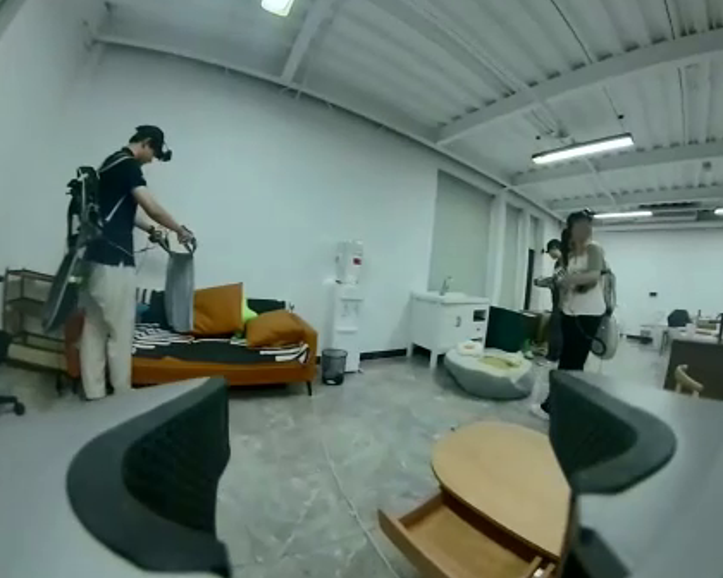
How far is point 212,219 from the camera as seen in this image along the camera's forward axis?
2.047 metres

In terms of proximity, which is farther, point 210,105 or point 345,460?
point 210,105

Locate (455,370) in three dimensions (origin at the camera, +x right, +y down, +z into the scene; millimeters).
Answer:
(869, 796, 2351)

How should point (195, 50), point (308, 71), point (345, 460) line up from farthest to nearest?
point (308, 71)
point (195, 50)
point (345, 460)

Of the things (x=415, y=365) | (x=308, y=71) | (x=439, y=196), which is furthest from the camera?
(x=439, y=196)

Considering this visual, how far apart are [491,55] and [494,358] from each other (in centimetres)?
281.3

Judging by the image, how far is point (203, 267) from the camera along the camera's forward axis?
81.75 inches

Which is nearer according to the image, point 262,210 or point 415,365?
point 262,210

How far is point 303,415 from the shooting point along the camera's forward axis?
1.732 metres

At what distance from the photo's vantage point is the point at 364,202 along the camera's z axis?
270.1cm

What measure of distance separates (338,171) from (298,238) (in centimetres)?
81.4

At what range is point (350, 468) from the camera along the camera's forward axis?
1.257 meters

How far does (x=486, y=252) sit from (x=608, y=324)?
2.831 meters

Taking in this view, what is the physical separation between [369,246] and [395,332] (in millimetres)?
1084

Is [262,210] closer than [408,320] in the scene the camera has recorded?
Yes

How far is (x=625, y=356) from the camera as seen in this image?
2992mm

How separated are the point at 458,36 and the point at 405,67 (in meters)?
0.601

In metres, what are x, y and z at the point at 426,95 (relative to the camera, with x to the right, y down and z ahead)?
(0.631, -1.995, 2.181)

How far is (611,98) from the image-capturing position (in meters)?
1.380

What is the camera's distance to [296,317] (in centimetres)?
226.6

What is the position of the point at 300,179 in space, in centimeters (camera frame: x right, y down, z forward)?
(-60.7, -103.5, 235.2)

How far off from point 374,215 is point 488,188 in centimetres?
235.8

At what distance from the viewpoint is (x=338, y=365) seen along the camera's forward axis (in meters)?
2.302
